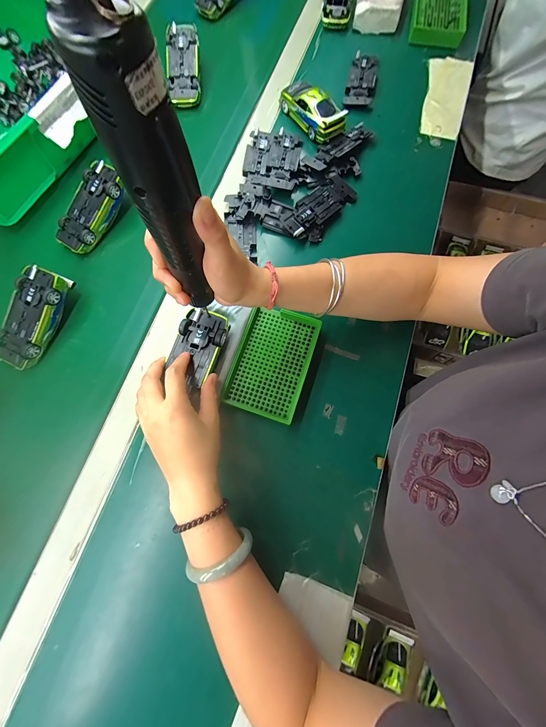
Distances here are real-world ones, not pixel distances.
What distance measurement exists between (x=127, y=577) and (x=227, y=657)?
0.14 metres

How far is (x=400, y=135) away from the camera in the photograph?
0.46 m

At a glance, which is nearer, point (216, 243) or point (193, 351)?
point (216, 243)

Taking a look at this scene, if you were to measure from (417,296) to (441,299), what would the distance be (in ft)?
0.08

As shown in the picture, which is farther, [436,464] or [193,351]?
[193,351]

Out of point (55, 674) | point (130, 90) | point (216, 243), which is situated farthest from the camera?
point (55, 674)

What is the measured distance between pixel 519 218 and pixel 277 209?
0.68 metres

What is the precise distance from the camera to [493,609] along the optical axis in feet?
0.53

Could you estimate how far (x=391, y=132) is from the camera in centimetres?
45.8

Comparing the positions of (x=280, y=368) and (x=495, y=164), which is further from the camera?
(x=495, y=164)

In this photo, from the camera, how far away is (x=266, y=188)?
431 millimetres

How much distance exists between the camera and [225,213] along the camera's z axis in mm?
420

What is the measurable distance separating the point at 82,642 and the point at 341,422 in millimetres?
360

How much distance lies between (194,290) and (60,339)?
259 millimetres

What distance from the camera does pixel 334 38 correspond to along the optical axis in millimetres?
532

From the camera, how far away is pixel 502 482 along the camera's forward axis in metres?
0.20

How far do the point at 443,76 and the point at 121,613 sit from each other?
0.93m

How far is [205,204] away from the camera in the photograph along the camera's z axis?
0.17m

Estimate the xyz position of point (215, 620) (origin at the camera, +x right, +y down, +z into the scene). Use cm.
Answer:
(-4.9, 22.2, 24.2)

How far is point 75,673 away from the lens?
28.4 cm

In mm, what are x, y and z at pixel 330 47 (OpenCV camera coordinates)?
(109, -596, 527)

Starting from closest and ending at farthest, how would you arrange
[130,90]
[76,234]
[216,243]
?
[130,90]
[216,243]
[76,234]

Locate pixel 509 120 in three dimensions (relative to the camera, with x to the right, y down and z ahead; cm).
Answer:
(50.9, -52.2, 60.2)
